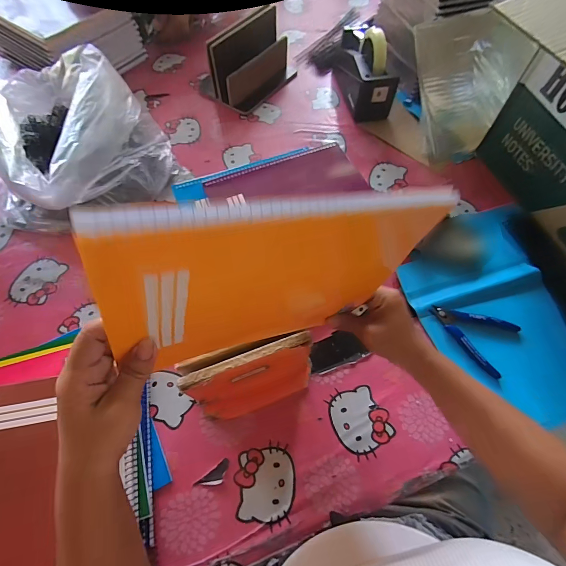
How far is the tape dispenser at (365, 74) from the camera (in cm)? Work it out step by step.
Edge pixels: (350, 27), (380, 120)
Physical size parallel to the image plane: about 21.0 cm
Size in pixels = sqrt((380 - 350)^2 + (120 - 27)^2) = 98 px
Focal length: about 330 px
Depth = focal length * physical size / size in pixels = 330 * 21.0 / 98 = 70.7 cm
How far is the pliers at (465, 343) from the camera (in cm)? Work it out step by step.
Edge pixels: (432, 306), (499, 379)
Physical size parallel to the image plane: about 14.5 cm
Size in pixels = sqrt((499 - 432)^2 + (379 - 306)^2) = 99 px
Depth = focal length * physical size / size in pixels = 330 * 14.5 / 99 = 48.3 cm
